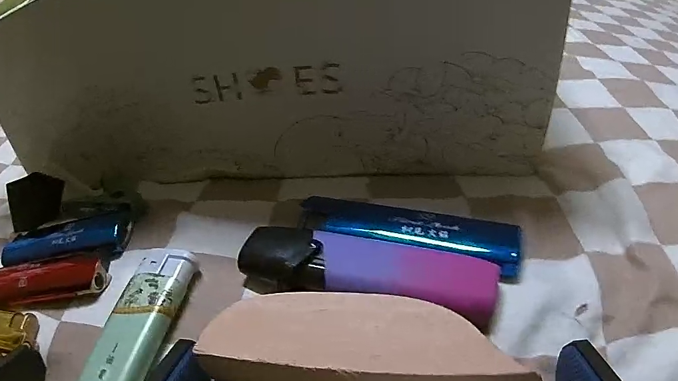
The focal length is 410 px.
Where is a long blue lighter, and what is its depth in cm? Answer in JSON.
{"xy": [493, 240], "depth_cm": 13.2}
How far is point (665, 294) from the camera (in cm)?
11.6
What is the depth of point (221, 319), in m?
0.103
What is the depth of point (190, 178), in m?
0.186
